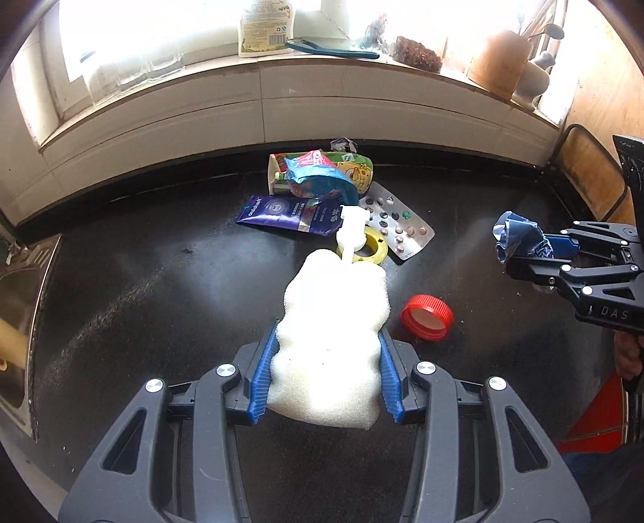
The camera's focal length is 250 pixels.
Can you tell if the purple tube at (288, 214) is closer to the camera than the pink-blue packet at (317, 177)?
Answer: No
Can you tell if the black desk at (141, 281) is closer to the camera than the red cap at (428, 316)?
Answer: No
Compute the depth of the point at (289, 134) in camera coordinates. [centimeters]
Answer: 33.5 centimeters
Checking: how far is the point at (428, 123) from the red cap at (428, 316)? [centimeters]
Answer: 32.1 centimeters
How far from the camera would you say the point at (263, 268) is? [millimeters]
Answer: 267 millimeters
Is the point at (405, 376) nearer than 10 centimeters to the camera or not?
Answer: Yes
